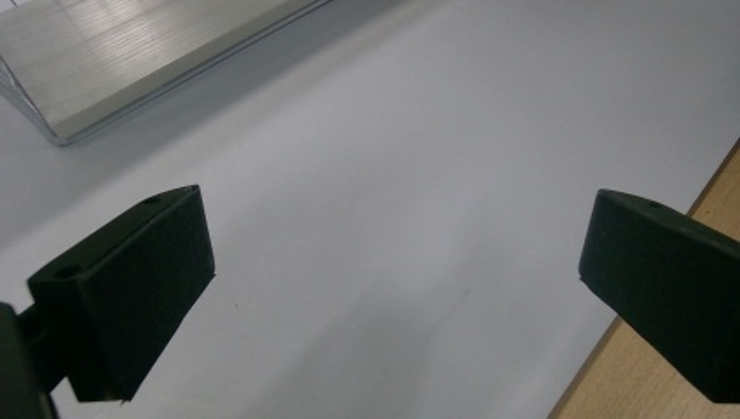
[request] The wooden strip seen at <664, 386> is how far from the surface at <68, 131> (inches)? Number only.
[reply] 11.5
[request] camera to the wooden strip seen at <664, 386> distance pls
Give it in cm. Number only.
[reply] 13.6
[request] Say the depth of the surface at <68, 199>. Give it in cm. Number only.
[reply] 18.4
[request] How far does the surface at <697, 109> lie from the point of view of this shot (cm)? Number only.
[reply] 19.7
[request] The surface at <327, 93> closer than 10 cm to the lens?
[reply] no
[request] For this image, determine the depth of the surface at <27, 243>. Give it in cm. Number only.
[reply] 17.1
